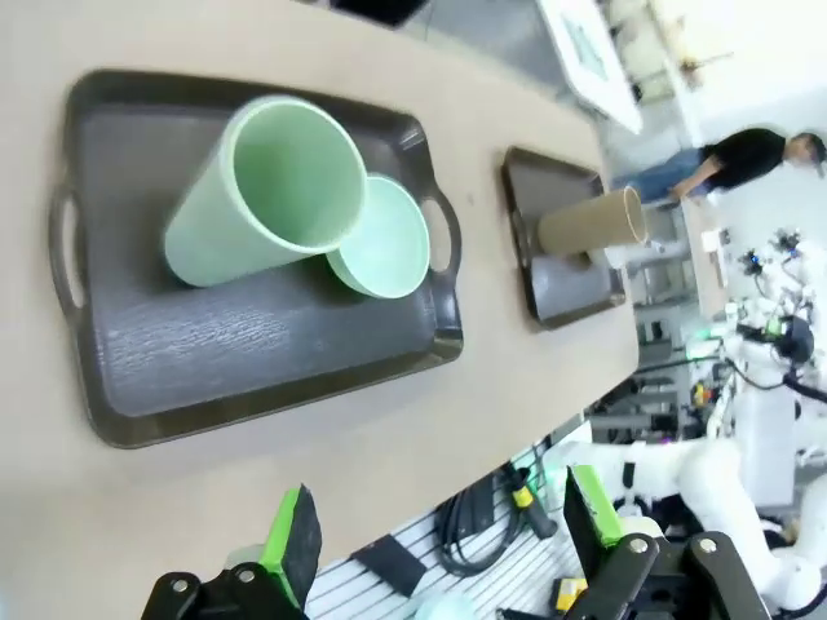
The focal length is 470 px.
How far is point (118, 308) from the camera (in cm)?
29.6
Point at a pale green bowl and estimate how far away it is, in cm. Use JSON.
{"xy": [383, 258], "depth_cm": 43.7}
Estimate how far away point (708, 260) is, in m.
2.068
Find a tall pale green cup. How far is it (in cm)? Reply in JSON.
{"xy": [274, 199], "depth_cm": 31.7}
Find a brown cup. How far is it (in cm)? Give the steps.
Pixel: (607, 220)
Edges: (588, 200), (595, 248)
Size in pixels = sqrt((595 - 588)**2 + (248 - 200)**2) = 49 px
True size ~ 7.1 cm
Distance = focal length * true size / size in pixels = 470 * 7.1 / 49 = 68.1 cm
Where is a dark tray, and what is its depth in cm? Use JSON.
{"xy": [178, 361], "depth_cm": 32.6}
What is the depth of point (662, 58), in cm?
309.9
